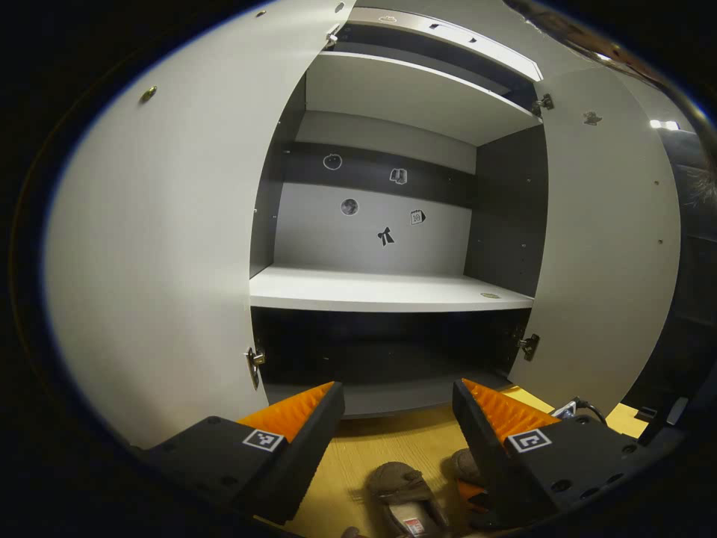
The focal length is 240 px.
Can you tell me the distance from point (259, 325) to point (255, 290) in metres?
0.061

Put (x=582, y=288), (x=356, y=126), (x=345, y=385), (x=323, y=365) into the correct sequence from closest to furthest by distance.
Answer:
(x=582, y=288) < (x=345, y=385) < (x=323, y=365) < (x=356, y=126)

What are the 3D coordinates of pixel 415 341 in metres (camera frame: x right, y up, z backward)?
(0.138, -0.205, -0.558)

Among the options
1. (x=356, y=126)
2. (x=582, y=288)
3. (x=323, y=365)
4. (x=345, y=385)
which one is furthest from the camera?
(x=356, y=126)

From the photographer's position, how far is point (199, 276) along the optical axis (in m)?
0.140

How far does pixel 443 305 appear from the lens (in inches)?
12.35

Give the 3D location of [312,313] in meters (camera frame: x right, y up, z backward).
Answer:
(-0.114, -0.120, -0.562)

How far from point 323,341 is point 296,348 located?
0.074 meters

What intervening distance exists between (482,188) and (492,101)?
0.928 ft

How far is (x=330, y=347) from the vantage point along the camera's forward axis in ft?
1.643

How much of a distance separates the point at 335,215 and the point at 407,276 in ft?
0.748

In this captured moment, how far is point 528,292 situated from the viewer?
1.243 feet

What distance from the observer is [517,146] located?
402 mm

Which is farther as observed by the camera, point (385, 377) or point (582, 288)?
point (385, 377)

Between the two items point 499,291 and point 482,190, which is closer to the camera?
point 499,291

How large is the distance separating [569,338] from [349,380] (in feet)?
1.282

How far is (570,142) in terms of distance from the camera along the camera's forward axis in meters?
0.246

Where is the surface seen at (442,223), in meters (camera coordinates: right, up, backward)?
(0.213, 0.136, -0.576)

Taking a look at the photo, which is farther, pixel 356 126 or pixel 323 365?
pixel 356 126

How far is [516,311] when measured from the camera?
1.295 ft

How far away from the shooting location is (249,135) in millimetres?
173

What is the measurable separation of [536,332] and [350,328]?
16.66 inches

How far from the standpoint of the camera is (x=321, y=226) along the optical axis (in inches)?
21.17
